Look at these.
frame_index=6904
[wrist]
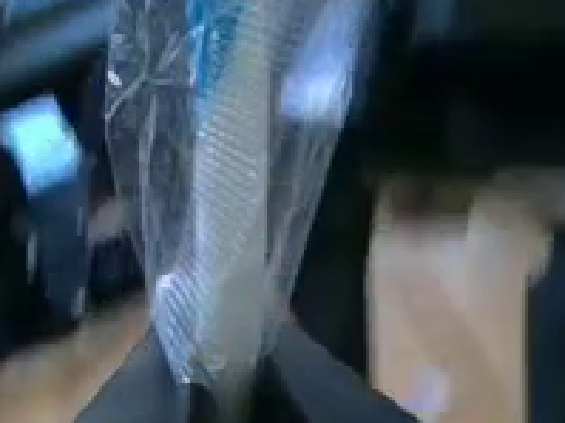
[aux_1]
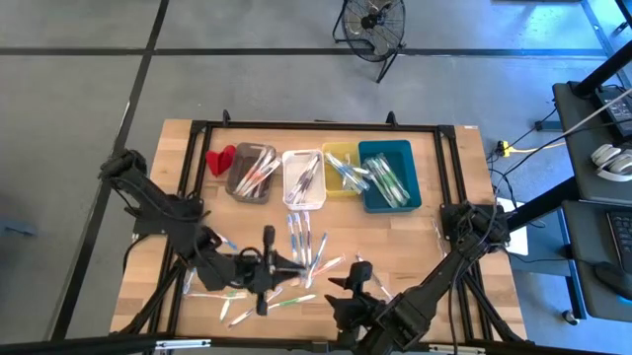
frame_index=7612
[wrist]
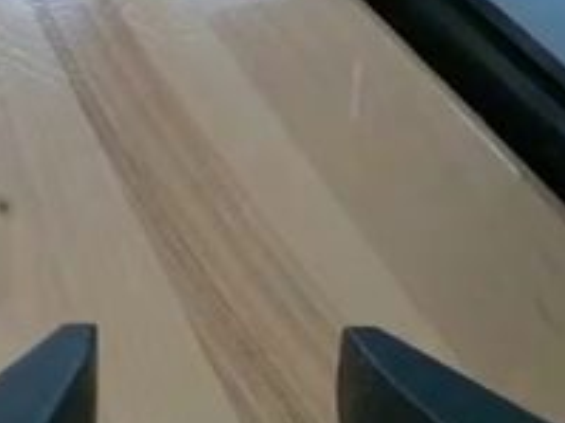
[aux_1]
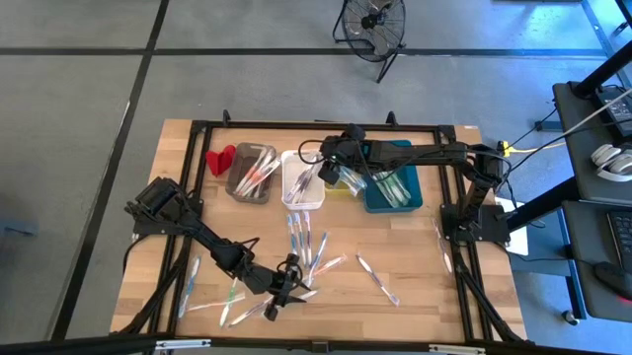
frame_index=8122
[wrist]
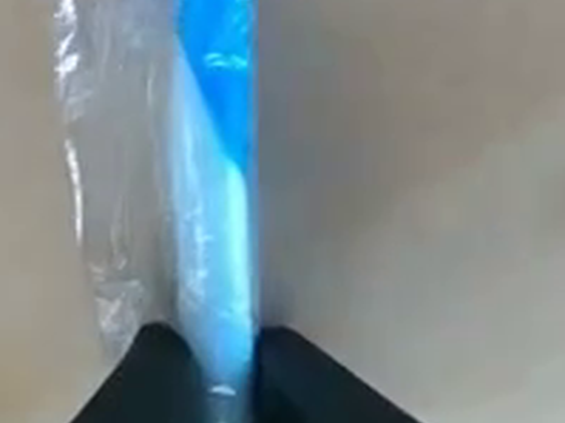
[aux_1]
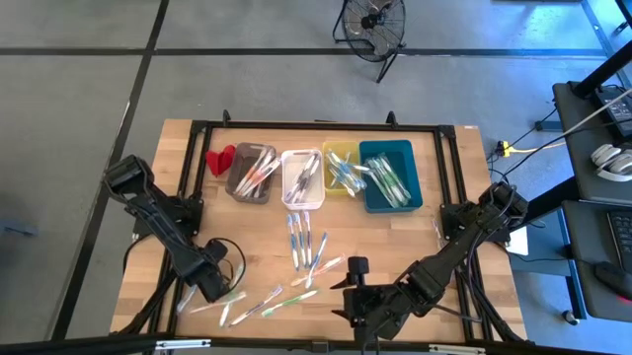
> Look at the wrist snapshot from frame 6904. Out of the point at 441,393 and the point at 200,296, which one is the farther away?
The point at 441,393
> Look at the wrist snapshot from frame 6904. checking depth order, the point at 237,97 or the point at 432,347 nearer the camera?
The point at 237,97
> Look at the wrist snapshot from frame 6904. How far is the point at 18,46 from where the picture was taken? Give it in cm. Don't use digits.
Ninety-seven centimetres
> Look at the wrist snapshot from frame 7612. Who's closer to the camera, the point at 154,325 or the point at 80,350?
The point at 80,350
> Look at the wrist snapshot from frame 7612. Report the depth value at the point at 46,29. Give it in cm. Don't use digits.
Twenty-eight centimetres
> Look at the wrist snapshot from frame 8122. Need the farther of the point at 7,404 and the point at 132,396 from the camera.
The point at 7,404
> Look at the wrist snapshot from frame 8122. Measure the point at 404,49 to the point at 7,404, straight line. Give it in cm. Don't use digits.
Six centimetres
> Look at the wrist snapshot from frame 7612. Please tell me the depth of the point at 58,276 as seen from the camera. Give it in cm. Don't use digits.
Twenty-one centimetres
